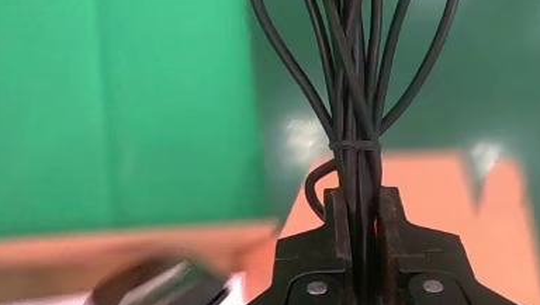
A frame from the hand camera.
I'd like to know the distance between the spot at (x=124, y=281) and the spot at (x=245, y=207). I need it in mm.
Answer: 103
How far apart are the spot at (x=138, y=256) and the spot at (x=30, y=68) in real space, point to point, in mm?
Answer: 126
In this picture, how far from the camera is the spot at (x=428, y=189), in mm?
Answer: 404
The spot at (x=352, y=99) — depth, in mm?
Answer: 142
is the spot at (x=27, y=72) further away than 690 millimeters from cam
Yes or no?
Answer: no
